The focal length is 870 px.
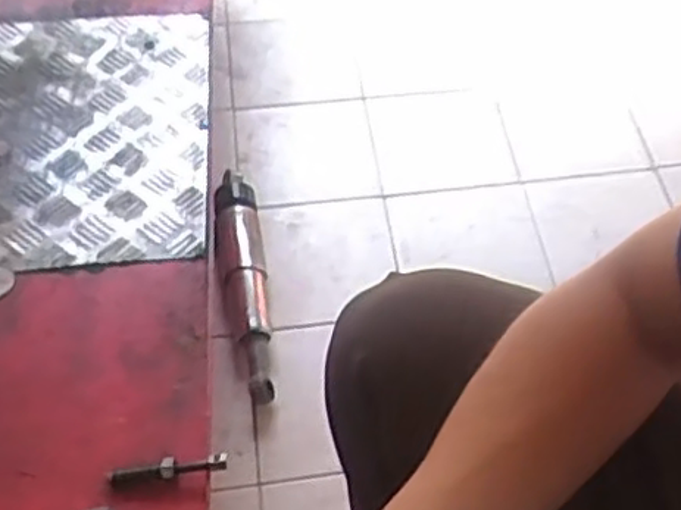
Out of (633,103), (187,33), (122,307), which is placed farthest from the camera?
(633,103)

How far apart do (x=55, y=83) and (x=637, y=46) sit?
0.97 m

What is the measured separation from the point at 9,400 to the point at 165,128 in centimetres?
36.2

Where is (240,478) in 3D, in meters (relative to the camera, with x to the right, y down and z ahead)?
(-0.109, 0.245, 0.953)

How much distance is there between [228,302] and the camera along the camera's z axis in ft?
3.48

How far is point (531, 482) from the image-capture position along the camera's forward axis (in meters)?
0.42

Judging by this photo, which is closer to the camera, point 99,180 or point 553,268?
point 99,180

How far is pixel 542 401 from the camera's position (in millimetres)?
426

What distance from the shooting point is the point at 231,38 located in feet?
4.40

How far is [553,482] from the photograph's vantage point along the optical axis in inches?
16.67

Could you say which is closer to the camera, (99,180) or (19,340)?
(19,340)

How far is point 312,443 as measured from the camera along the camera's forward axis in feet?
3.24

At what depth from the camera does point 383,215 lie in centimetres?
115.2

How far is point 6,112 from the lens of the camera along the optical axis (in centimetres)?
103.9

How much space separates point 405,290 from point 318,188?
26.45 inches

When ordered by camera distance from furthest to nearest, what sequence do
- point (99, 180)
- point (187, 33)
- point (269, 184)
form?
point (269, 184), point (187, 33), point (99, 180)

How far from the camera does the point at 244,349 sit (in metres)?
1.02

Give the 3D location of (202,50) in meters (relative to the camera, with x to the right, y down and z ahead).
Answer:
(-0.168, -0.249, 1.079)

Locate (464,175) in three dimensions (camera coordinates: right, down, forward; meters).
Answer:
(0.218, -0.140, 1.523)

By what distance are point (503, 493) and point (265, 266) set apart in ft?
2.35

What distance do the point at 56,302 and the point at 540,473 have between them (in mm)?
599

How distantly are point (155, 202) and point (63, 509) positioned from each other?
345 millimetres

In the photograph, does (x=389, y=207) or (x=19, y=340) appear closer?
(x=19, y=340)
